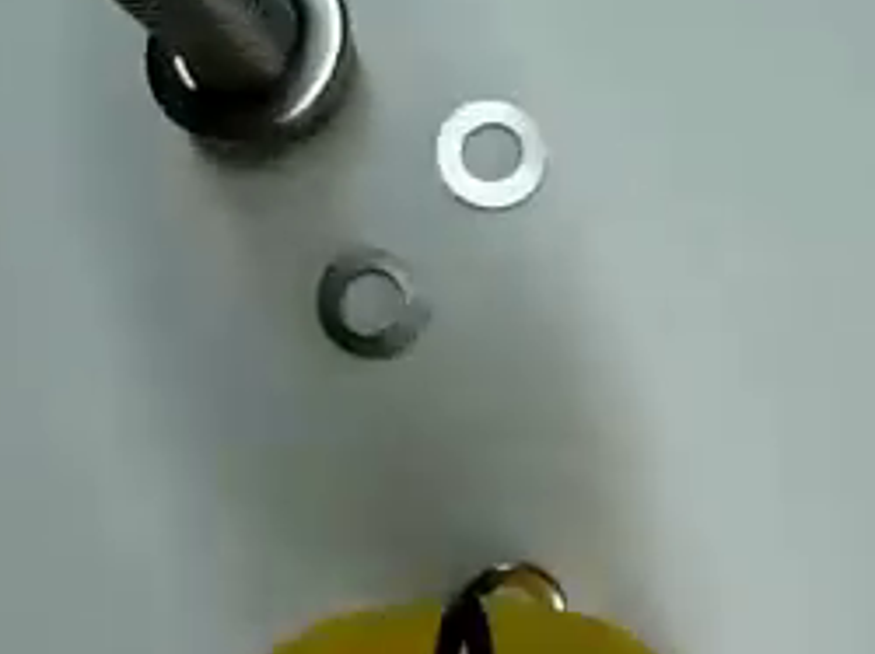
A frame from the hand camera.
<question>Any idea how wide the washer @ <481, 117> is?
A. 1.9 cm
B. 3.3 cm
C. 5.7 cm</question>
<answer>A</answer>
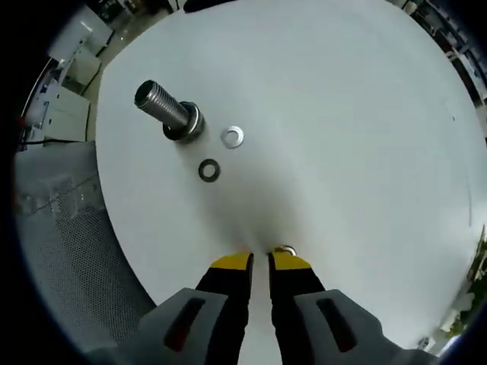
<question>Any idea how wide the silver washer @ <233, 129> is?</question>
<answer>1.9 cm</answer>
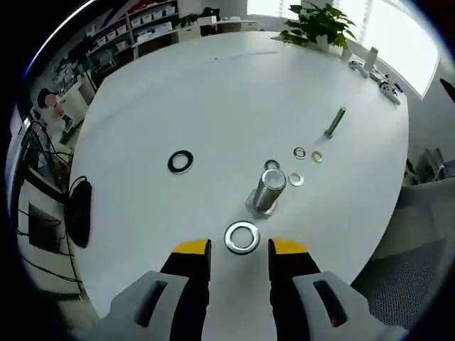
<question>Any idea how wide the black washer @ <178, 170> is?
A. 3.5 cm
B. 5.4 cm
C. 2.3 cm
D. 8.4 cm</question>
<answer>A</answer>
